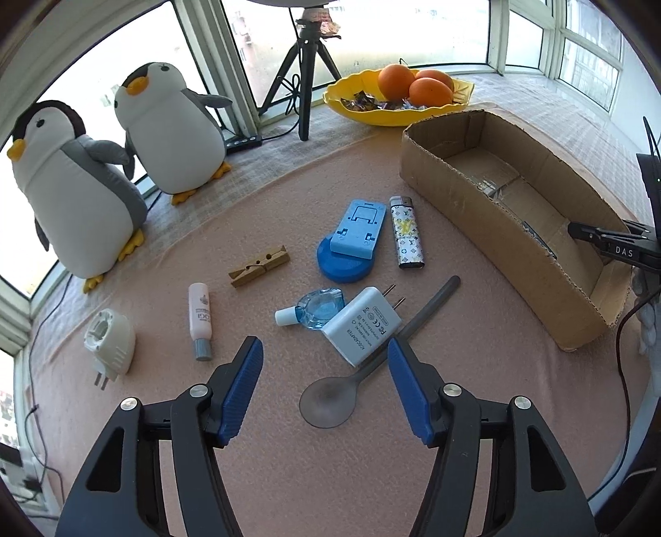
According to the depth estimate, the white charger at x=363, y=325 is 16.4 cm from the camera.
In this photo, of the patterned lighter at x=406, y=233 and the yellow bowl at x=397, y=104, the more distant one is the yellow bowl.
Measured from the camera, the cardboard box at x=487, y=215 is 16.5 cm away.
